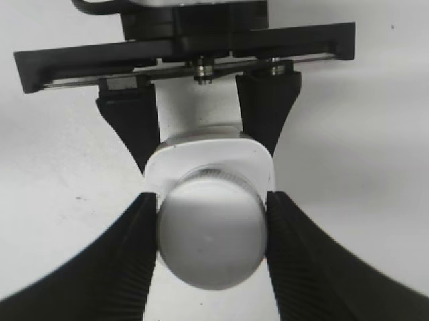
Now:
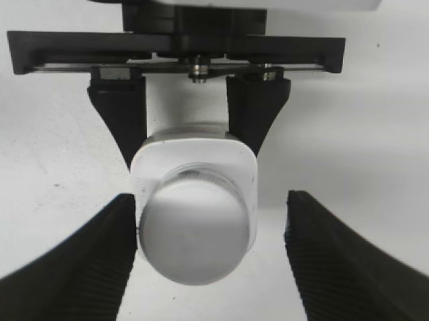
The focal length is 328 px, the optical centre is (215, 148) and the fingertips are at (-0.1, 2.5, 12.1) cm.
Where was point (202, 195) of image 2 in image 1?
[218, 194]
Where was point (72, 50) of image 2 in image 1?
[77, 64]
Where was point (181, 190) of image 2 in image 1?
[195, 192]
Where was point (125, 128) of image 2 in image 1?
[137, 136]
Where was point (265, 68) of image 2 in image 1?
[272, 62]
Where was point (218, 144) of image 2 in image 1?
[231, 144]
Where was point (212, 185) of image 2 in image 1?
[227, 184]
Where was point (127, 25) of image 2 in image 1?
[128, 33]
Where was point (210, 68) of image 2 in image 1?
[215, 68]
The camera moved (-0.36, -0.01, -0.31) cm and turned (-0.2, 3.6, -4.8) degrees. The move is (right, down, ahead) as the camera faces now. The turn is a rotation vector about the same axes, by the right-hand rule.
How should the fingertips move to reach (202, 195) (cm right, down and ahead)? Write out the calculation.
In image 1: (218, 194)
Lens distortion: small
Corrected for the turn = (218, 194) rotated by (0.2, -3.6, 4.8) degrees = (194, 192)
Parallax in x = 194 − 202 = -8 px, too small to triangulate
Depth ≈ 11.2 cm
Right of the camera = (x − centre x) × depth / focal length = (202 − 215) × 11.2 / 328 = -0.4 cm
Down from the camera = (y − centre y) × depth / focal length = (195 − 148) × 11.2 / 328 = 1.6 cm
Offset = (right, down, depth) − fingertips = (-0.4, 1.6, 11.2) − (-0.1, 2.5, 12.1) = (-0.3, -0.9, -0.9) cm
Would the fingertips close on that exact spot? maybe
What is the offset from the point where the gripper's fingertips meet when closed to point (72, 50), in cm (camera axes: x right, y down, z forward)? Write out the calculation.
In image 1: (77, 64)
Lens distortion: small
Corrected for the turn = (77, 64) rotated by (0.2, -3.6, 4.8) degrees = (60, 48)
Parallax in x = 60 − 72 = -12 px
Pixels from centre = 60 − 215 = -155 px
Depth = (focal length × move right − pixels from centre × move ahead) / parallax = (328 × (-0.36) − (-155) × (-0.31)) / (-12) = (-118.08 − 48.05) / (-12) = -166.13 / (-12) = 13.8 cm
Right of the camera = (x − centre x) × depth / focal length = (72 − 215) × 13.8 / 328 = -6.0 cm
Down from the camera = (y − centre y) × depth / focal length = (50 − 148) × 13.8 / 328 = -4.1 cm
Offset = (right, down, depth) − fingertips = (-6.0, -4.1, 13.8) − (-0.1, 2.5, 12.1) = (-5.9, -6.6, 1.7) cm
Would the fingertips close on that exact spot? no
